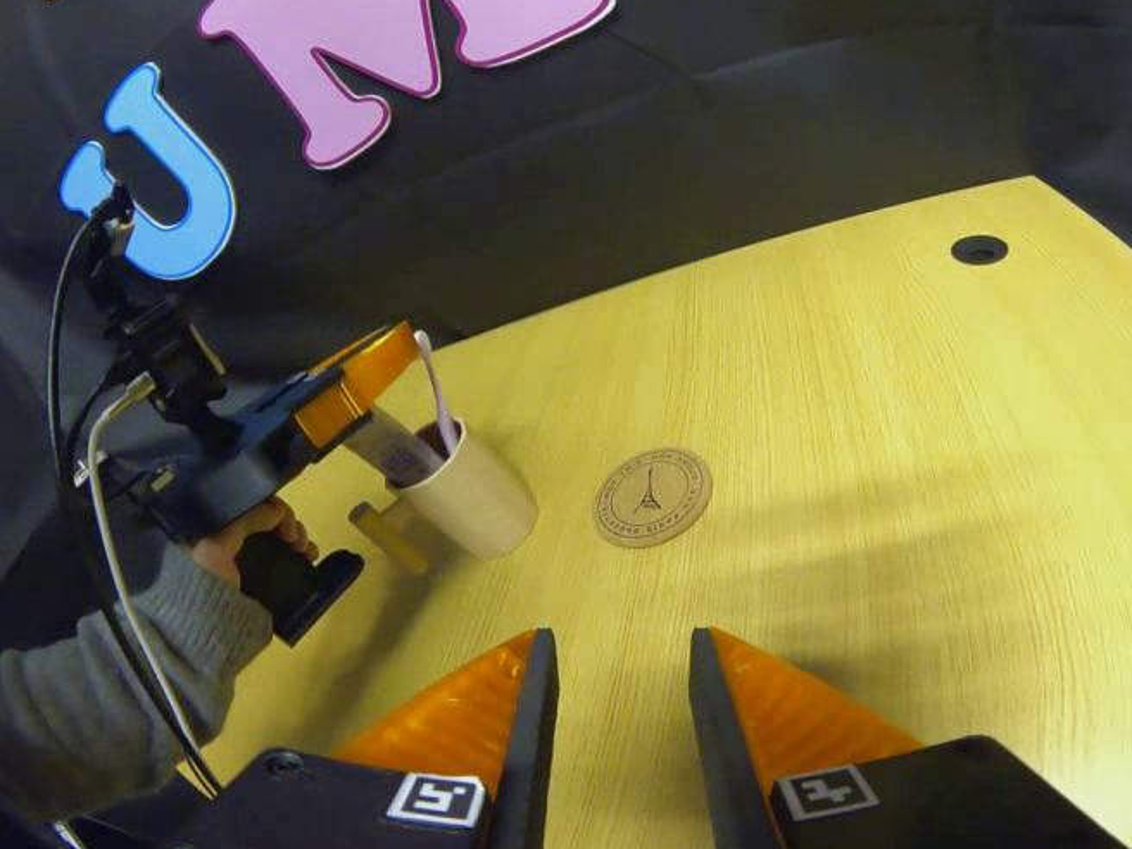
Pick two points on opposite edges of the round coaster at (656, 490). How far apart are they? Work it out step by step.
Actual size ≈ 9.1 cm
Edges: (596, 526), (709, 469)
Size in pixels = √((709 - 596)² + (526 - 469)²) = 127 px
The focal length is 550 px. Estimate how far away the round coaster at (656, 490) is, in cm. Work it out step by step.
Depth = focal length × actual size / size in pixels = 550 × 9.1 / 127 = 39.4 cm
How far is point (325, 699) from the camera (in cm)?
35.1
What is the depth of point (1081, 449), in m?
0.230
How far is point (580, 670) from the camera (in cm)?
29.3
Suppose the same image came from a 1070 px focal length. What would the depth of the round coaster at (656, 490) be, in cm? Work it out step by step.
Depth = focal length × actual size / size in pixels = 1070 × 9.1 / 127 = 76.7 cm
